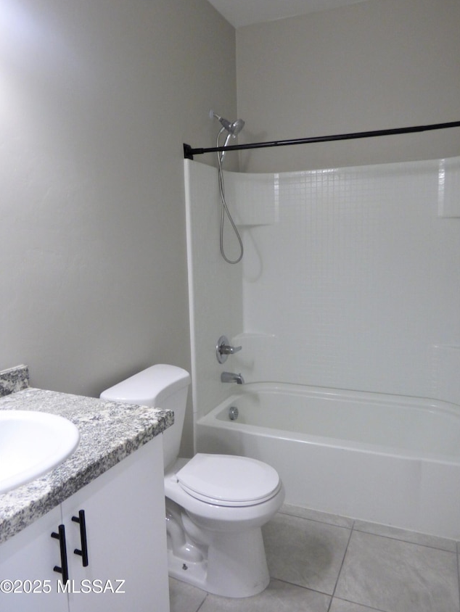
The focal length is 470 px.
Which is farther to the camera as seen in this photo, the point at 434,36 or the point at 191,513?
the point at 434,36

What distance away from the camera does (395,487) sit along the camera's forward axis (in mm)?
2156

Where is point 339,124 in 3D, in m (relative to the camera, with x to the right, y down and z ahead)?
(0.66, -1.09, 2.80)

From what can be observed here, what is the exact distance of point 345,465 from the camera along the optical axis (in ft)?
7.30

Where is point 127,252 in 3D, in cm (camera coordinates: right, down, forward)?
(-43, -22, 194)

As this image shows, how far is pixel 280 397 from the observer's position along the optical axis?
294cm

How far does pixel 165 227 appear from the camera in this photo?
7.25 ft

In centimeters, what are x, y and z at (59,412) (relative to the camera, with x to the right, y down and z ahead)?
(-45, 28, 123)

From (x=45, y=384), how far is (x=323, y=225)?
190 cm

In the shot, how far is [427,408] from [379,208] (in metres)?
1.17

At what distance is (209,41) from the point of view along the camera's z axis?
2610 millimetres

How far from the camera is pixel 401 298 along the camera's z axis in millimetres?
2711

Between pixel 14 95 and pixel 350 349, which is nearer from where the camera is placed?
pixel 14 95

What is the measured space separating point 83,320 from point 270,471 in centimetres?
92

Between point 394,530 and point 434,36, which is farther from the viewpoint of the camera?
point 434,36

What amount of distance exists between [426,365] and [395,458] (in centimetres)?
76

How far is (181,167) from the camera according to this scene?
2326 millimetres

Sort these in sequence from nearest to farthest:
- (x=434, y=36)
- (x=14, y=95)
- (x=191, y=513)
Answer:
(x=14, y=95) < (x=191, y=513) < (x=434, y=36)

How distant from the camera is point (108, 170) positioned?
1815mm

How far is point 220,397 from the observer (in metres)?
2.78

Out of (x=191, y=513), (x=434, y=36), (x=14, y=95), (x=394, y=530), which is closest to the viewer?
(x=14, y=95)

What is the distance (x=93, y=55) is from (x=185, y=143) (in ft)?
2.32

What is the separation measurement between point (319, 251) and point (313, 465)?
1263 millimetres
